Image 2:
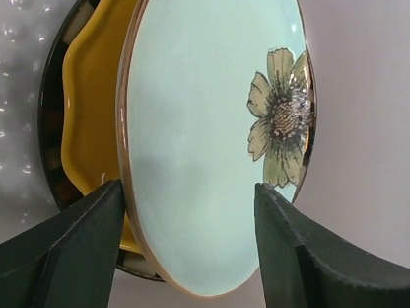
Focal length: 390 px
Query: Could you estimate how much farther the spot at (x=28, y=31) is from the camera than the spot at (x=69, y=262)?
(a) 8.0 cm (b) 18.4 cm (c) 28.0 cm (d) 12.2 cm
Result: (d) 12.2 cm
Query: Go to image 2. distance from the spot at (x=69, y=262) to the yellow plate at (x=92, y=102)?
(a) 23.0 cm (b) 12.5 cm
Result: (b) 12.5 cm
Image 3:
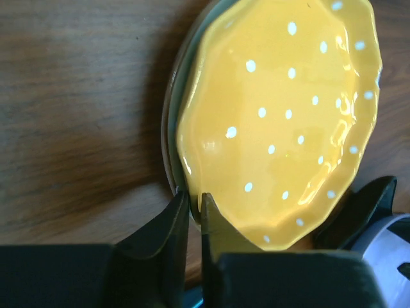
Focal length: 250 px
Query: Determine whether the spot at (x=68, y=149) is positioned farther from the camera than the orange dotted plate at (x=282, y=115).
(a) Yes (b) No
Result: (b) No
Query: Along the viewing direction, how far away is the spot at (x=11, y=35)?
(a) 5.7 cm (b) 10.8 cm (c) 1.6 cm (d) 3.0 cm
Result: (b) 10.8 cm
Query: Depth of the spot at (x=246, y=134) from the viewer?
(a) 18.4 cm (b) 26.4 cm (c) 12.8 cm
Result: (a) 18.4 cm
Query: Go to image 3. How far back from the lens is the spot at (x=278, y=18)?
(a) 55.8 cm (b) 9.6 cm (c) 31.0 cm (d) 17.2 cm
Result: (d) 17.2 cm
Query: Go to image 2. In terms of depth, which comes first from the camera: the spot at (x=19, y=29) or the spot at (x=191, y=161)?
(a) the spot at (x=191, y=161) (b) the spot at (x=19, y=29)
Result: (a) the spot at (x=191, y=161)
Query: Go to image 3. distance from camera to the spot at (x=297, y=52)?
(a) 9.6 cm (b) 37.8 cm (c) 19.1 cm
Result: (c) 19.1 cm
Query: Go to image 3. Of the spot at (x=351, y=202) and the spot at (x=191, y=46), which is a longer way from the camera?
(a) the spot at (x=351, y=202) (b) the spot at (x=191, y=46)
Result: (a) the spot at (x=351, y=202)
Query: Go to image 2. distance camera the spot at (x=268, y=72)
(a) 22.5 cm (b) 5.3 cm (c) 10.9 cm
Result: (a) 22.5 cm
